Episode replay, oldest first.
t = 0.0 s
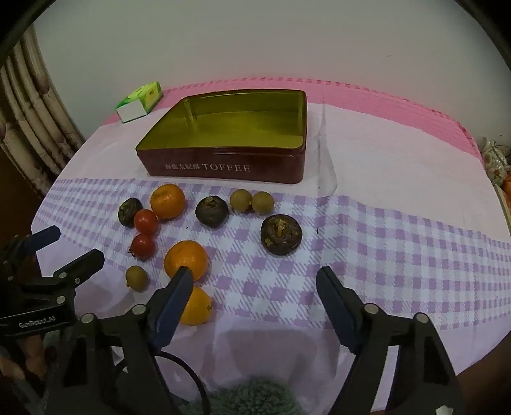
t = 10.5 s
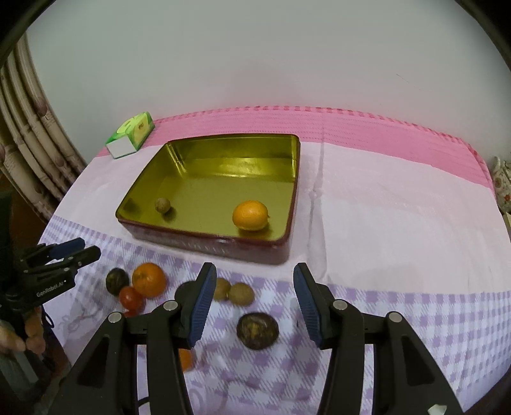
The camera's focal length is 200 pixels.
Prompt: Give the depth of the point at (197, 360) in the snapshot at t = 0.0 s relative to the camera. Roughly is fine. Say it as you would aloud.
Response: five inches

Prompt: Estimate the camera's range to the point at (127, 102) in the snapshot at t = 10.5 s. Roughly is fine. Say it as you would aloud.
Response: nineteen inches

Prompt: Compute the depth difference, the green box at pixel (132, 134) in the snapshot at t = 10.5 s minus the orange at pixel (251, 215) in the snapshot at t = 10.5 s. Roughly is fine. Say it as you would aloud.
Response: seven inches

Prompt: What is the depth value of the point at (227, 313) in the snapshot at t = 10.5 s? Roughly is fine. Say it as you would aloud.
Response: seven inches

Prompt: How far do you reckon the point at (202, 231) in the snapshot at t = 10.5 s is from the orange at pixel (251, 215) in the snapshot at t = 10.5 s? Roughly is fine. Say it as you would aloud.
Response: three inches

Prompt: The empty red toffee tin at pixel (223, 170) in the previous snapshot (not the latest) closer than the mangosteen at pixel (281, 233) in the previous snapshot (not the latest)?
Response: no

